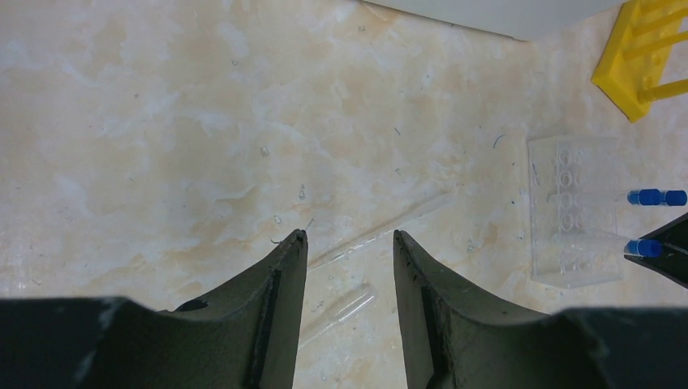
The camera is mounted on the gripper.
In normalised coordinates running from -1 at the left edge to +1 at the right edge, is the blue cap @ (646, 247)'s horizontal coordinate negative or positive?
positive
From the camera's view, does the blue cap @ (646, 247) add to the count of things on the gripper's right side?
yes
